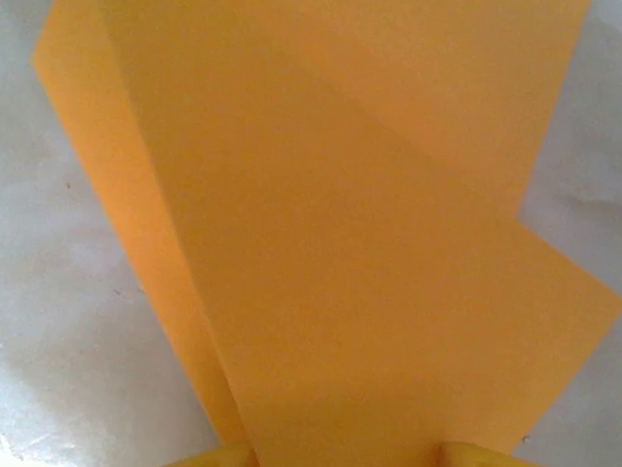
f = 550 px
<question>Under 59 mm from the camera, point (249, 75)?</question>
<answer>no</answer>
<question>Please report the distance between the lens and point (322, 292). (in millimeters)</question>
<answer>95 mm</answer>
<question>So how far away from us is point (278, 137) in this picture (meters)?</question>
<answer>0.099 m</answer>
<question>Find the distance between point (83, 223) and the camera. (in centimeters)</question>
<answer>10.3 cm</answer>
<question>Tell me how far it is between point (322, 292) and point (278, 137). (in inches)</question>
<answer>1.1 in</answer>
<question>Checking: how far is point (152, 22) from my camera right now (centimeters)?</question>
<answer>9.7 cm</answer>
